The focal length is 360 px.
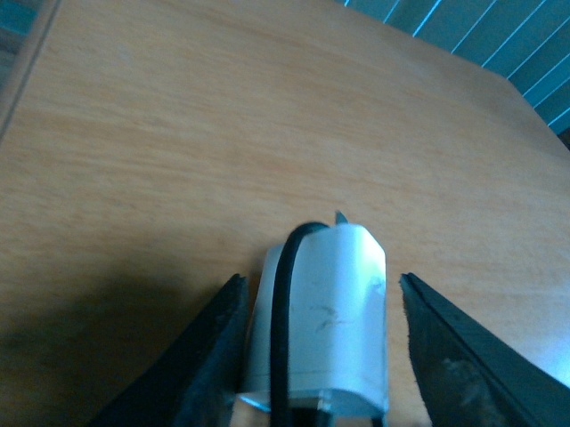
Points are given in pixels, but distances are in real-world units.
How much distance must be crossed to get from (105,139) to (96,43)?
5.6cm

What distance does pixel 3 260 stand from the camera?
95 mm

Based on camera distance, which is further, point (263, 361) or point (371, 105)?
point (371, 105)

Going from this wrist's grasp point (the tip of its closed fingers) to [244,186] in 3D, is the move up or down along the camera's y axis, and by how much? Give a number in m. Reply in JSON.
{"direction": "up", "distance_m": 0.031}

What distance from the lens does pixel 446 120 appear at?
0.277 m

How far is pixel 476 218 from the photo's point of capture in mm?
209

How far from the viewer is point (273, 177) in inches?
6.00

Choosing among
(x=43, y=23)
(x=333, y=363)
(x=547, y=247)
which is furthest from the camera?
(x=547, y=247)

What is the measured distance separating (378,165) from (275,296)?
12.9 centimetres

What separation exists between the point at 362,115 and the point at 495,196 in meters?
0.108

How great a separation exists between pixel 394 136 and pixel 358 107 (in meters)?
0.029

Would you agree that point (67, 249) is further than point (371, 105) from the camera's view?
No

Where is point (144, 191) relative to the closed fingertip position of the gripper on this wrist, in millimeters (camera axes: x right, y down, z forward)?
(-59, -28, 22)

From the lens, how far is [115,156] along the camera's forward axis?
12.7 centimetres

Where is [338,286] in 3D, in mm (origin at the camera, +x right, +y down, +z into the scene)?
(13, 17, 89)

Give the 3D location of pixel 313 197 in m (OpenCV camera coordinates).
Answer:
(0.013, -0.009, 0.156)

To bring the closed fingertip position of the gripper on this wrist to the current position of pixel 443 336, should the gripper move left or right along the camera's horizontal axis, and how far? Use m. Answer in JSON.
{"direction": "right", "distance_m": 0.024}

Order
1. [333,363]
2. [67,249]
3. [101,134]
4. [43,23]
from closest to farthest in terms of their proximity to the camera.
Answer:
[333,363] → [67,249] → [101,134] → [43,23]

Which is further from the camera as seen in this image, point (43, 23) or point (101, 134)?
point (43, 23)

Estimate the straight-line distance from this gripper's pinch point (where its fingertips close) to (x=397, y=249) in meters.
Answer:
0.072

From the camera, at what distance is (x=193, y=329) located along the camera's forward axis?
7.5 cm

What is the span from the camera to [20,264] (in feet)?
0.315

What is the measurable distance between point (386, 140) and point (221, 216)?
127 mm

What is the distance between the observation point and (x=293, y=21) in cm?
25.9

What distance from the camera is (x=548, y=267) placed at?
0.211 metres

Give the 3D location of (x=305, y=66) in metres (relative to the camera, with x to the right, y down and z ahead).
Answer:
(0.013, -0.097, 0.225)
